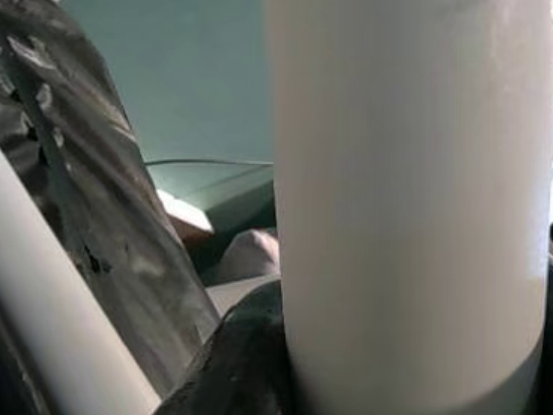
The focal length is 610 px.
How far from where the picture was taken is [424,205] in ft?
0.196

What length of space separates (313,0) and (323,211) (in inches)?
0.84

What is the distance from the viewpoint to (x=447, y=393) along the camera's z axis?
0.063m

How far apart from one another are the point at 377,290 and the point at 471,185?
0.047 ft

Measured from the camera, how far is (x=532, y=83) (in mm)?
61

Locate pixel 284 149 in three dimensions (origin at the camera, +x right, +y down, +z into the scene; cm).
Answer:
(0.1, -0.6, 6.8)

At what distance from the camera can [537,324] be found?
0.066 metres

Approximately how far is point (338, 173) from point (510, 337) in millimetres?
26

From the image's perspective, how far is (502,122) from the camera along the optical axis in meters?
0.060

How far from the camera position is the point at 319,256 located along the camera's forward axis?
0.066 meters

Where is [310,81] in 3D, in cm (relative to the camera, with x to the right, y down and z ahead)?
(0.4, -1.3, 6.3)

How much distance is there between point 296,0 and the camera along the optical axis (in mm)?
63

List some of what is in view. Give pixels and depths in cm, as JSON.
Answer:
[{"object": "leg", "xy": [410, 167], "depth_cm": 5.9}]

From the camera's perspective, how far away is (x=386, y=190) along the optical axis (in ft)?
0.197

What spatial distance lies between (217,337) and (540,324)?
3.8cm
